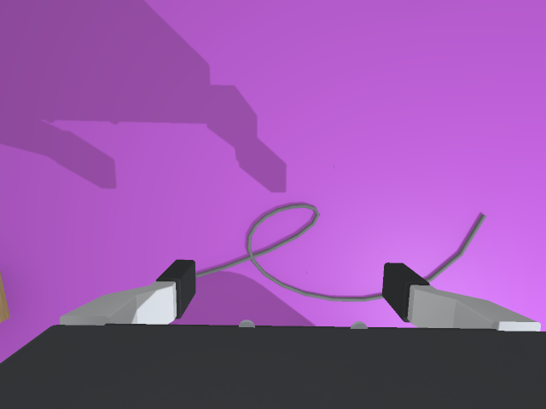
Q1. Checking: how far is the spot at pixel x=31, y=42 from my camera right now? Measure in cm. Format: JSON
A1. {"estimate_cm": 21.5}

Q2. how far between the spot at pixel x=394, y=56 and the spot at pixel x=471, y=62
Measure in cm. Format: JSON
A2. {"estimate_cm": 5.8}

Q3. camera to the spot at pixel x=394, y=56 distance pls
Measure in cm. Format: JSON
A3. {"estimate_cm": 21.3}

